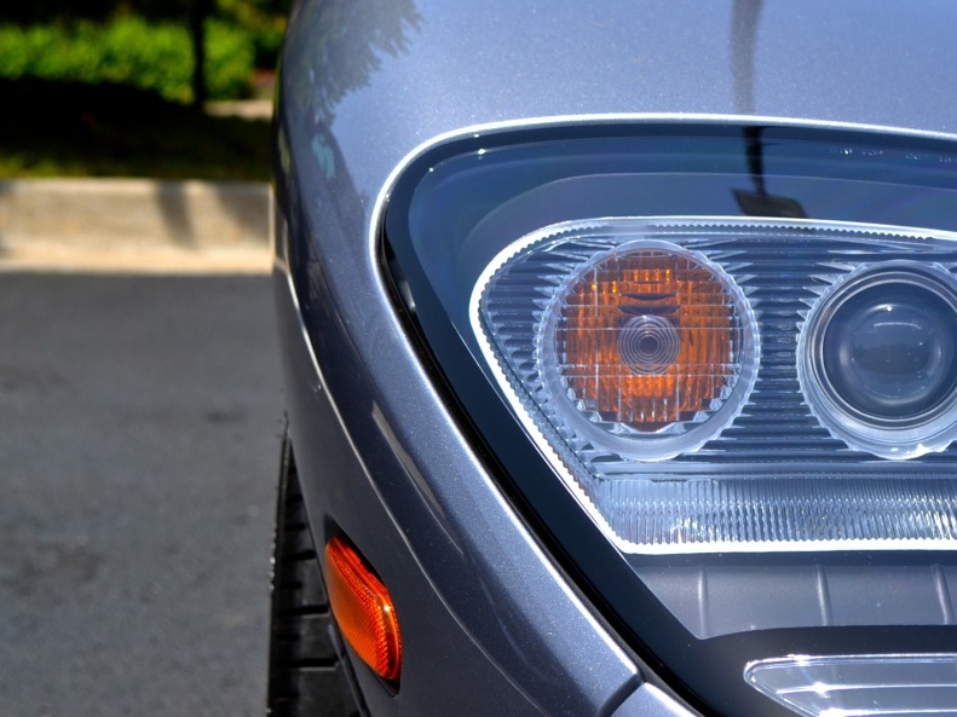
- the amber turn signal lamp at (649, 337) measured width (centimetres): 8.4
- the headlight reflector at (811, 385) depth value (centimetres): 108.1
- the amber turn signal lamp at (649, 337) → the projector headlight lens at (900, 358) length (centimetres): 11.7
- the projector headlight lens at (900, 358) observed depth (centimetres): 108.4
